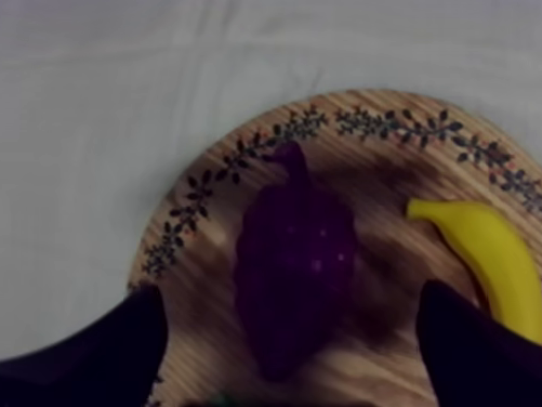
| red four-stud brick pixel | red four-stud brick not visible |
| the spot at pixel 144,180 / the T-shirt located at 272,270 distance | can't see any T-shirt |
| pixel of the banana | 497,265 |
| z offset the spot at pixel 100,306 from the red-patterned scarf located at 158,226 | not in this picture |
